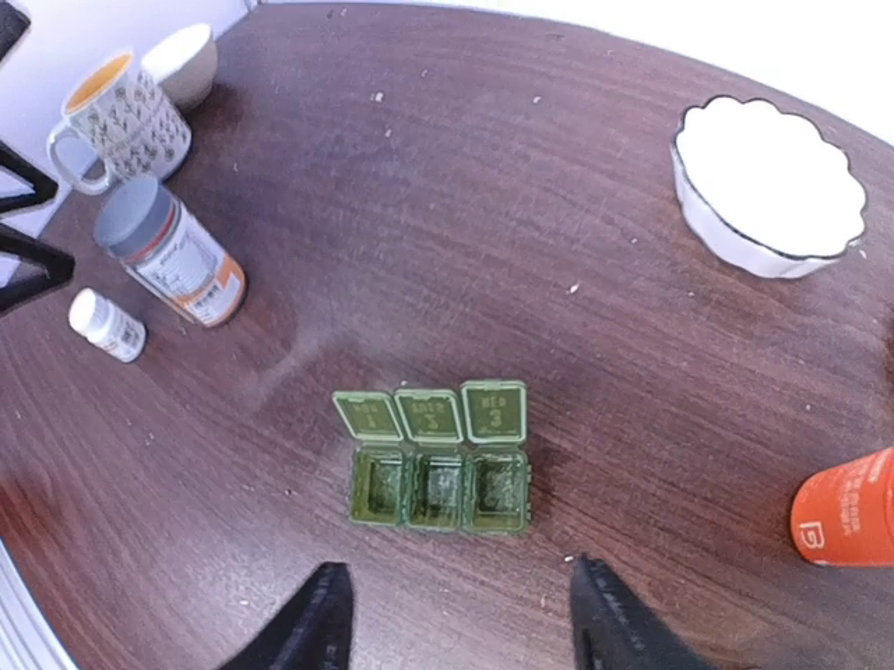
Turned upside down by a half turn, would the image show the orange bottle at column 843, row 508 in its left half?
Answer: yes
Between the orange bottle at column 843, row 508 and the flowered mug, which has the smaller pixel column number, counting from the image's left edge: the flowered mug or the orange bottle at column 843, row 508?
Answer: the flowered mug
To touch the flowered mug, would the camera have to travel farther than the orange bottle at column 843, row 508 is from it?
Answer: yes
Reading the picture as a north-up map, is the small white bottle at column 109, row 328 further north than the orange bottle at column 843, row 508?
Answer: yes
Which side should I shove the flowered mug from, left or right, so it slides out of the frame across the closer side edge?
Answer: right
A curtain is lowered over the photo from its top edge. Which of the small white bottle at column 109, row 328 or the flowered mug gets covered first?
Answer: the flowered mug
